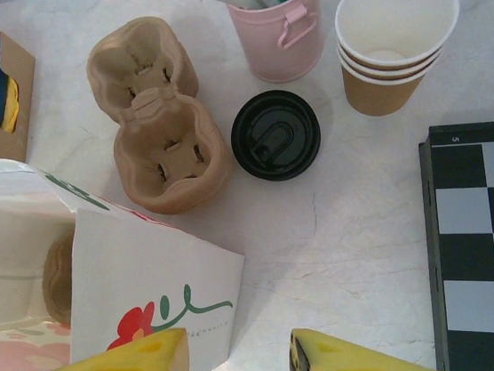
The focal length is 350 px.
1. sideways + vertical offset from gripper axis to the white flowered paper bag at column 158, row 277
4.4 centimetres to the left, 4.5 centimetres down
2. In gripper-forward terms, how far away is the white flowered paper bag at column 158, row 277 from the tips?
9.2 centimetres
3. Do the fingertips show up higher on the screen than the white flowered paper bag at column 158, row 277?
no
